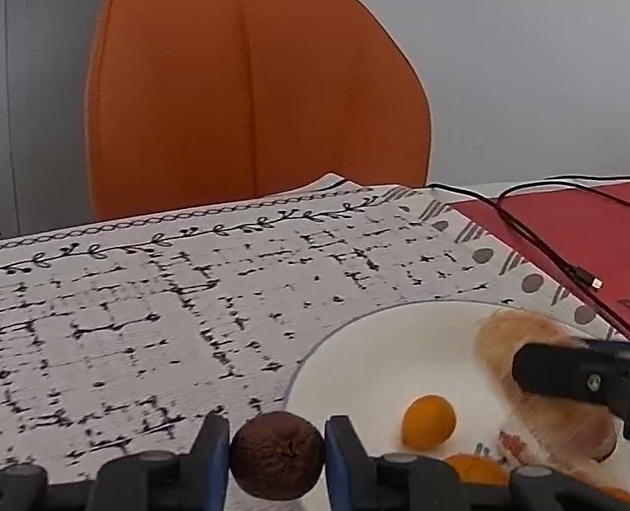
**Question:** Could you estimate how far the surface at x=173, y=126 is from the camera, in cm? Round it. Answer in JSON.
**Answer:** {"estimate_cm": 65}

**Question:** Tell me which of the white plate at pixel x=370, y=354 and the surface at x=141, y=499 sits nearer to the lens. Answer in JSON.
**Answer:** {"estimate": "surface at x=141, y=499"}

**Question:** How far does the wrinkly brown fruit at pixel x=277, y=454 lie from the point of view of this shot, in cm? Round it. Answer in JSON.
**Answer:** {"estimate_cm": 13}

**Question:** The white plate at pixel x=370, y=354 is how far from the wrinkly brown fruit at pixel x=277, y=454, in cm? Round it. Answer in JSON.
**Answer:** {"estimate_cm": 17}

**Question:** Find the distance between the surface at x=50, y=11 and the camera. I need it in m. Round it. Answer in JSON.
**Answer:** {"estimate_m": 1.35}

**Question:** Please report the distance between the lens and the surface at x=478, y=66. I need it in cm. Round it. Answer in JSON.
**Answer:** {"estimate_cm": 109}

